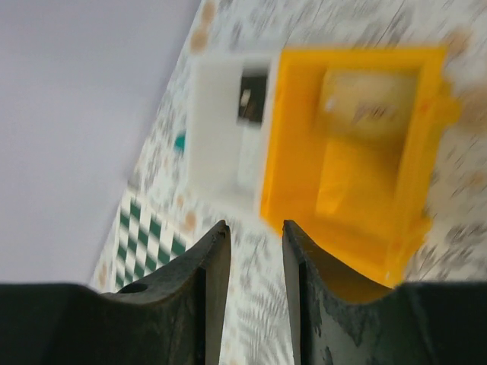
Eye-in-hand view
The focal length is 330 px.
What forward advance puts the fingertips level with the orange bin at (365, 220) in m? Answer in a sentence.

It's 0.089 m.

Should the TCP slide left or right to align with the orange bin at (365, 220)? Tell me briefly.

Looks like right.

